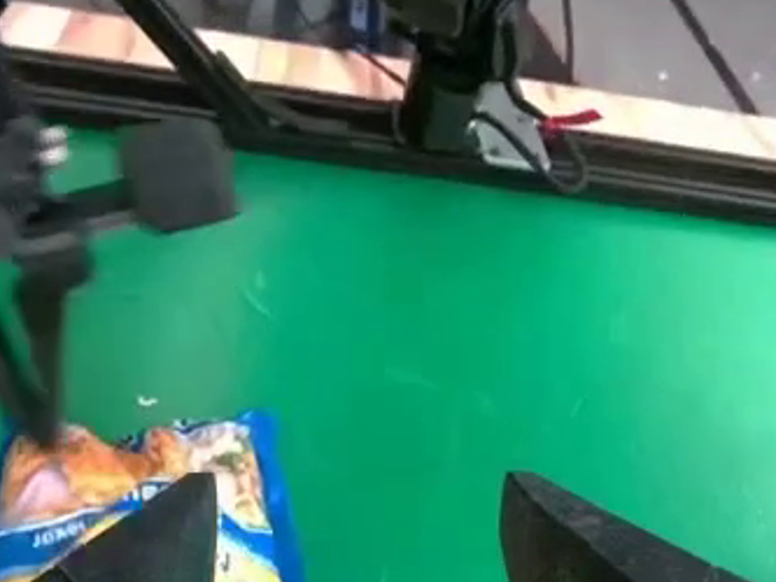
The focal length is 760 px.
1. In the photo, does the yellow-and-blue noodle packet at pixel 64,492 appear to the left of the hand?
yes
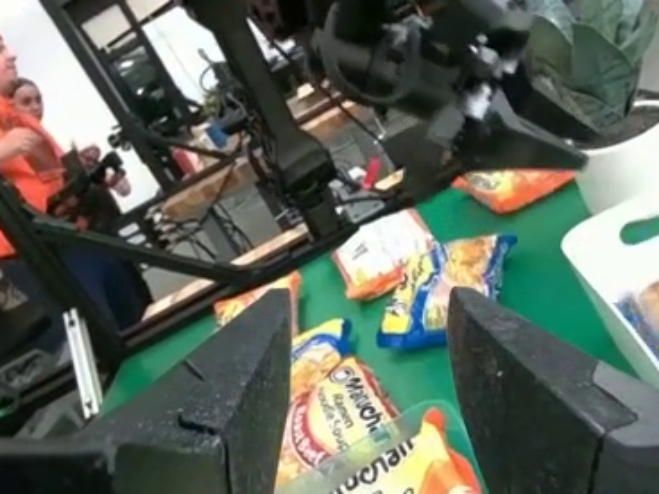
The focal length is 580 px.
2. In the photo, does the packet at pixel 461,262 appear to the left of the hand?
no
